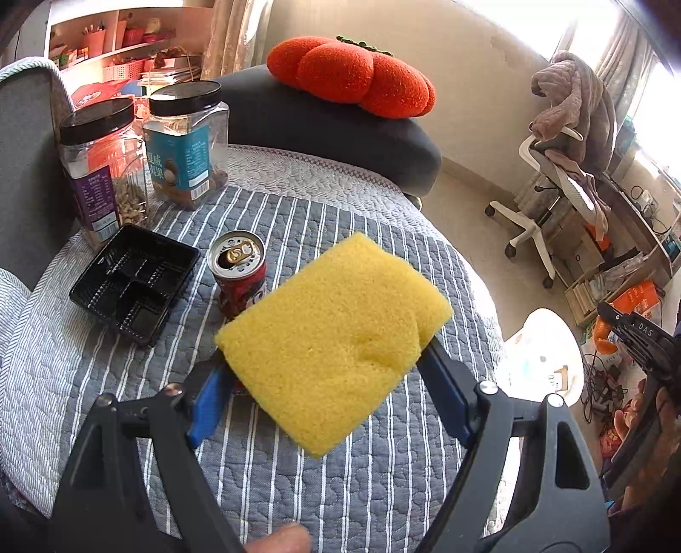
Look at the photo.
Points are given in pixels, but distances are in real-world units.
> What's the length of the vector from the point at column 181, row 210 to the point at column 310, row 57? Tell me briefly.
Close to 321 millimeters.
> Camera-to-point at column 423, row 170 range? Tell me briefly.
It's 485 millimeters away.
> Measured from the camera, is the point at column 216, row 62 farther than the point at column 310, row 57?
Yes.
